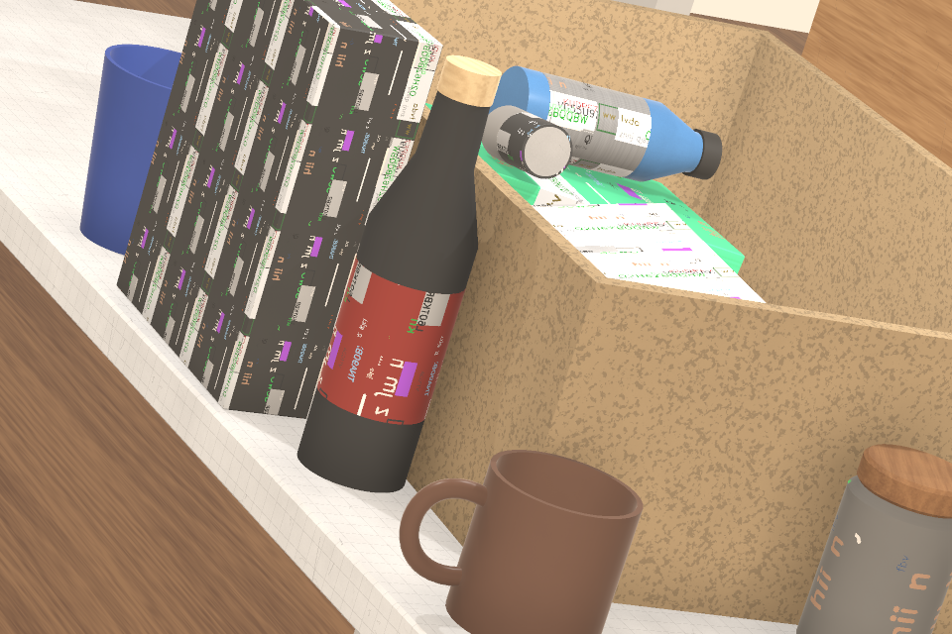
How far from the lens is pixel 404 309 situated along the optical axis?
6.656ft

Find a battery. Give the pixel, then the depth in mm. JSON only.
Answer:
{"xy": [527, 142], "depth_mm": 2284}

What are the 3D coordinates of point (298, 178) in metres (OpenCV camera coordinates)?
(-0.094, -0.074, 2.078)

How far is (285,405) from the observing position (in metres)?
2.13

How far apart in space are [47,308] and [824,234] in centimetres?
251.3

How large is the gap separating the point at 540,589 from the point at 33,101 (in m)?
0.80

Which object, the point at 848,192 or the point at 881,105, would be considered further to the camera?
the point at 881,105

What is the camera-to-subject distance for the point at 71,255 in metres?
2.29

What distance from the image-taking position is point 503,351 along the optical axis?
201.5 cm

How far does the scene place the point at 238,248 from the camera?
212.2 centimetres

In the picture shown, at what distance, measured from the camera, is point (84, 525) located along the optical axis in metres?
4.25

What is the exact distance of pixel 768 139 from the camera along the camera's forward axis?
2579 millimetres

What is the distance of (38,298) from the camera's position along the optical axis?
193.68 inches

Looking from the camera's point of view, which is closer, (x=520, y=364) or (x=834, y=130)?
(x=520, y=364)

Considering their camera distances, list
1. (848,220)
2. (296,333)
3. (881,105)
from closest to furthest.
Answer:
1. (296,333)
2. (848,220)
3. (881,105)

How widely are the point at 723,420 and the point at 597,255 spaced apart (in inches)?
9.04

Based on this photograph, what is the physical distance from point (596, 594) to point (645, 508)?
9.9cm

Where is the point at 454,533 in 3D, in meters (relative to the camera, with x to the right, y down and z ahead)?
(-0.011, 0.113, 2.036)
